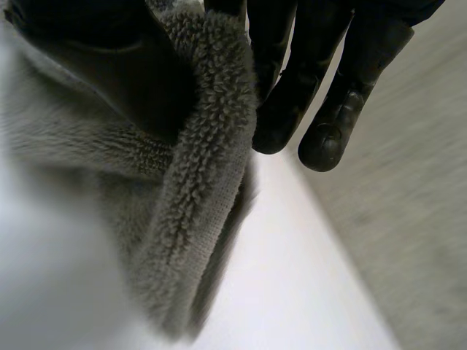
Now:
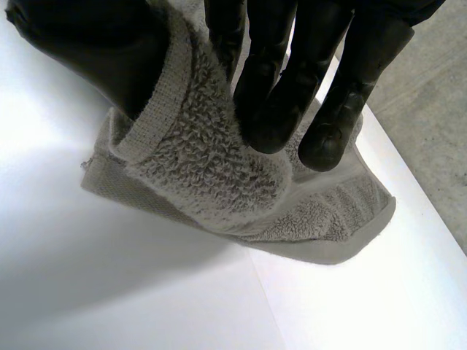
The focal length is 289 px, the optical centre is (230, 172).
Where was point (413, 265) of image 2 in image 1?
[309, 310]
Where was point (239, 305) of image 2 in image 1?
out of view
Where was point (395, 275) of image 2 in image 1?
[287, 326]
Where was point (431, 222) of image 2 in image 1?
[334, 260]
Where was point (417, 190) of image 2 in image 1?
[324, 230]
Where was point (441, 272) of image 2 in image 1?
[338, 312]
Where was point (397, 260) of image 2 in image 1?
[292, 309]
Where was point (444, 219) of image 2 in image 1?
[347, 255]
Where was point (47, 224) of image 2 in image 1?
out of view
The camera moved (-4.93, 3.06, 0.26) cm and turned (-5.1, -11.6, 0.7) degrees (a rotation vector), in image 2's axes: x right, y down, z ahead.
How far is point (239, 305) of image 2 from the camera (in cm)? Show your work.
In image 1: out of view, so can't triangulate
Depth ≈ 16.8 cm
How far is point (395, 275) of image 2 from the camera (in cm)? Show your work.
In image 1: (287, 326)
Lens distortion: small
With the camera's turn undone = (287, 326) rotated by (5.1, 11.6, -0.7) degrees = (349, 302)
Shift in x = 349 − 395 = -46 px
Pixels from centre = 349 − 230 = 119 px
Depth = (focal length × move right − pixels from centre × move ahead) / shift = (289 × (-4.93) − 119 × 0.26) / (-46) = (-1424.77 − 30.94) / (-46) = -1455.71 / (-46) = 31.6 cm
